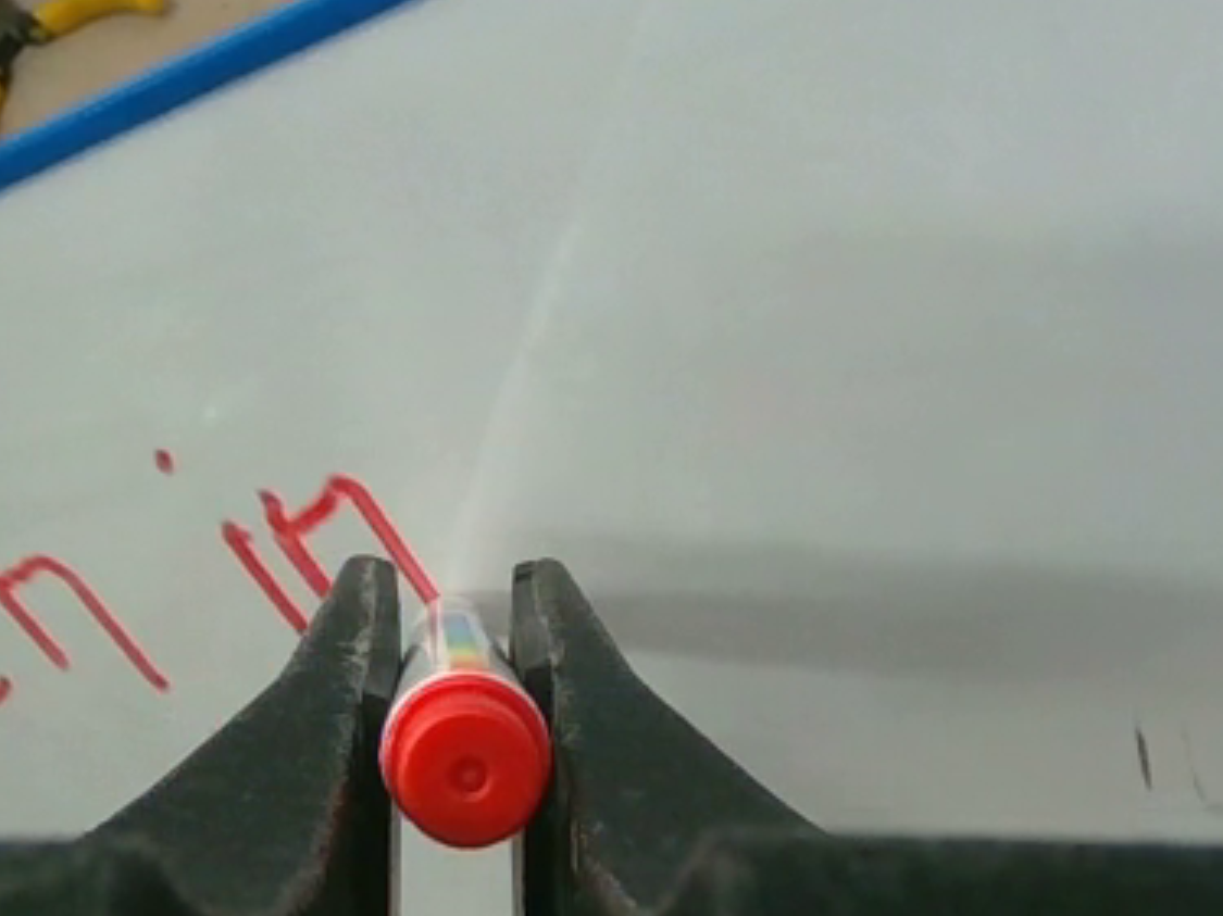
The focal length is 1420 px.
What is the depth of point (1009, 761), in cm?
21.1
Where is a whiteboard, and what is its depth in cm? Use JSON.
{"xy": [839, 239], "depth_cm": 17.3}
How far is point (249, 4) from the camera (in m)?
0.569
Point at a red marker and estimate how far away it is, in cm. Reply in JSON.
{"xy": [464, 728], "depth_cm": 9.8}
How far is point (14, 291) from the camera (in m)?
0.200
